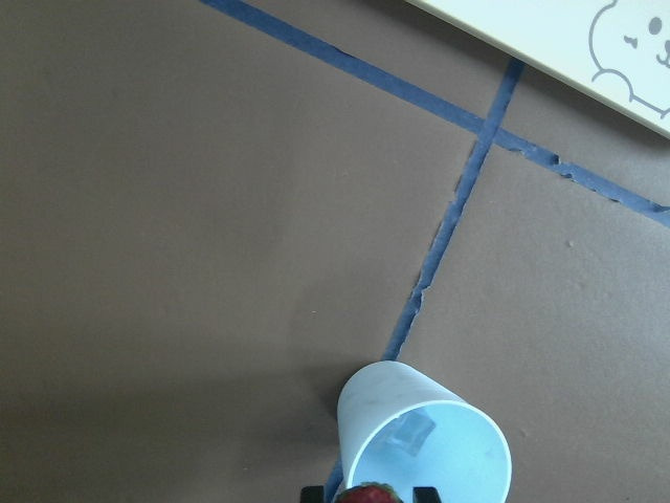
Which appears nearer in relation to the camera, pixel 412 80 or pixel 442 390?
pixel 442 390

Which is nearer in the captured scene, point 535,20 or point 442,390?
point 442,390

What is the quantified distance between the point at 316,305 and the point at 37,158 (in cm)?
16.7

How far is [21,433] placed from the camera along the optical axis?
0.266 m

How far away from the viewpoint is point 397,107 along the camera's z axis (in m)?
0.278

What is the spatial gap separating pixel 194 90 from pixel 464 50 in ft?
0.505

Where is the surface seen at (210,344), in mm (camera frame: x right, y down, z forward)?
(-71, 51, 277)

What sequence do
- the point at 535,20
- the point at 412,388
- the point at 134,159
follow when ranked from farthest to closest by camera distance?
the point at 535,20
the point at 134,159
the point at 412,388

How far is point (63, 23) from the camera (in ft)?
0.806

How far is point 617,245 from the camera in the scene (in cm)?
31.2

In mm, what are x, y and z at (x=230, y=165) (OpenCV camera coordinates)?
(-57, -49, 267)

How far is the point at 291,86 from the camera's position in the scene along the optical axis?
0.267m

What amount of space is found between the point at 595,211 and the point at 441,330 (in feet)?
0.404

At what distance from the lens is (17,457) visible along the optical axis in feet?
0.875

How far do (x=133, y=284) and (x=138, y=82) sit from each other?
0.107 m

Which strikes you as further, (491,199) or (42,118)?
(491,199)

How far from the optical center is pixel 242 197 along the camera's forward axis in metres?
0.270

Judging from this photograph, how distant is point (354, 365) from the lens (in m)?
0.292

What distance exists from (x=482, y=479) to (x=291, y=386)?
4.49 inches

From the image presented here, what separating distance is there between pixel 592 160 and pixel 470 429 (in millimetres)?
180

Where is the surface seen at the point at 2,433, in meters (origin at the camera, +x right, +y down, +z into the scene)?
(-0.182, 0.098, 0.264)

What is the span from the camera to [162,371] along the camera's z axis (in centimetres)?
27.4

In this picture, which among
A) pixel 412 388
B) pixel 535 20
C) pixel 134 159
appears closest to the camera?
pixel 412 388
